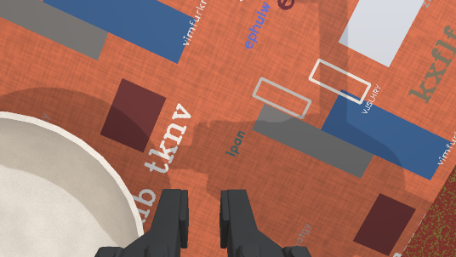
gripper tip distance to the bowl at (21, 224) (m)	0.13
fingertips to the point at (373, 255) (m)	0.14
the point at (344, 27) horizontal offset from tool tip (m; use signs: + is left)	-0.08
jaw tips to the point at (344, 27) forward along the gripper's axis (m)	0.09
